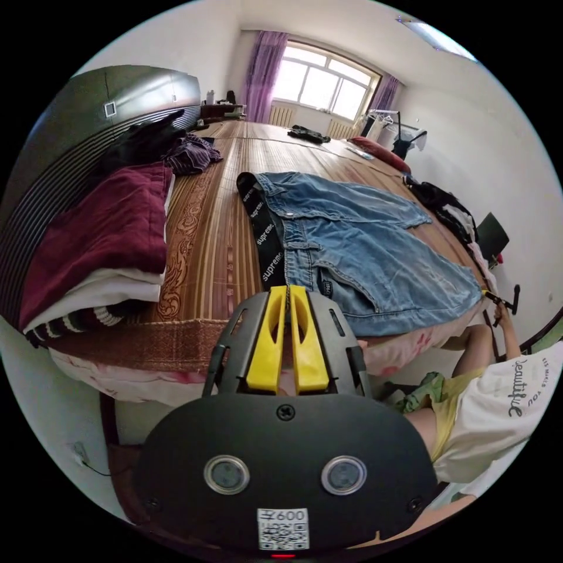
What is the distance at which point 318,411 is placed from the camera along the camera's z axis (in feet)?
0.152

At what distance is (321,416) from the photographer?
0.147 feet

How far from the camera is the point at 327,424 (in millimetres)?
42

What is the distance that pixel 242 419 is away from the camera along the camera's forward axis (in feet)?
0.145

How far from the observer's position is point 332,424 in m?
0.042

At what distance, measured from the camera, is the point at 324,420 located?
0.144 ft

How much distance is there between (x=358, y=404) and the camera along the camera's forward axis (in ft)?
0.155

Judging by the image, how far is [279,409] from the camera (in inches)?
1.90
